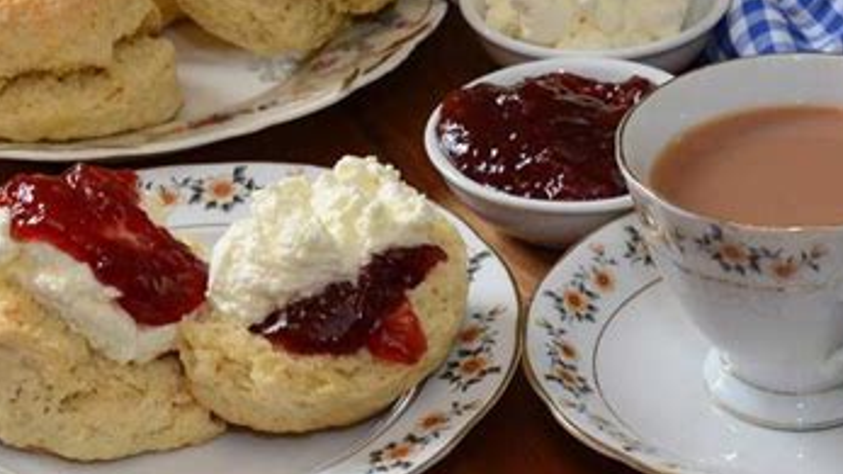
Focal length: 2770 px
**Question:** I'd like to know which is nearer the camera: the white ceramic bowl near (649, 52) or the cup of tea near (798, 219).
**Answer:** cup of tea

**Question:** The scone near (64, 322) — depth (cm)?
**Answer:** 68.9

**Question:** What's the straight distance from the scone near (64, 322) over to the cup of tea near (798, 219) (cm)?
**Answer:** 18.3

